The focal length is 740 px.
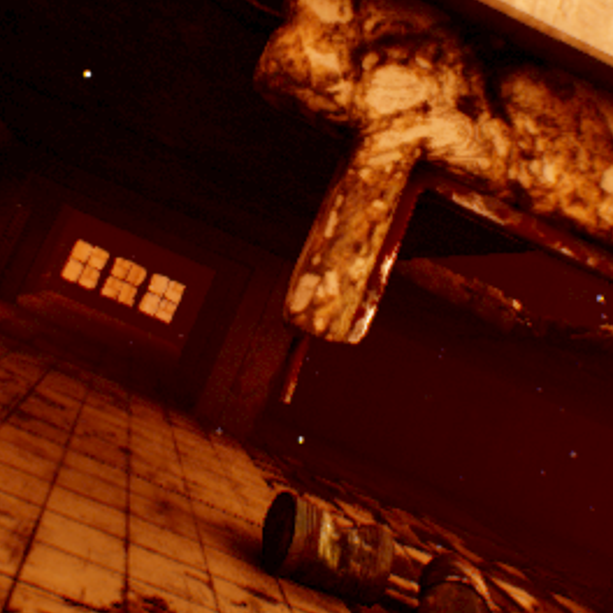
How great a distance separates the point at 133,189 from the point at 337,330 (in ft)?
31.5

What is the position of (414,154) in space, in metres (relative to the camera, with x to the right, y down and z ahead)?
(0.26, -0.38, 1.78)

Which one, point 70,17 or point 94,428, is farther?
point 94,428

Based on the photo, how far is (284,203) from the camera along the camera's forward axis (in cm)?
693

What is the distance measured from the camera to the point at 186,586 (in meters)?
4.65

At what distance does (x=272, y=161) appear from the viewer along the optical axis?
5407mm

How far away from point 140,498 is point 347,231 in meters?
4.69

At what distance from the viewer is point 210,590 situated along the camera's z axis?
4.75m

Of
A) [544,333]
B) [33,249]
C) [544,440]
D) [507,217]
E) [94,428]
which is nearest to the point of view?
[507,217]

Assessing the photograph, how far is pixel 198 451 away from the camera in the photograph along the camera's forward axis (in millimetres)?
8783

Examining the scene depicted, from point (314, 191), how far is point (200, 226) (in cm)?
573

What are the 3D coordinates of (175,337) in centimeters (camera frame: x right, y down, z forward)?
(-456, 87, 2602)

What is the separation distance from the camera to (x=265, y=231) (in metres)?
9.40

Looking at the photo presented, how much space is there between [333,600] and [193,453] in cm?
320

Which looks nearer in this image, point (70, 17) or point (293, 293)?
point (293, 293)

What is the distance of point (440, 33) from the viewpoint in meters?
1.79

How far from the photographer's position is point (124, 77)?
4706mm

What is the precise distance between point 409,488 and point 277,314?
4.63m

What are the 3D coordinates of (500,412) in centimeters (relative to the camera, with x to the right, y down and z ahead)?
(437, 220, 1806)

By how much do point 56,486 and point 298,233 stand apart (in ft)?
13.4

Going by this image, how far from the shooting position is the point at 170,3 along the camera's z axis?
10.2ft

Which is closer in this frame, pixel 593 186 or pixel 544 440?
pixel 593 186

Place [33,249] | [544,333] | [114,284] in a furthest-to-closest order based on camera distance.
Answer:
[114,284] > [33,249] > [544,333]
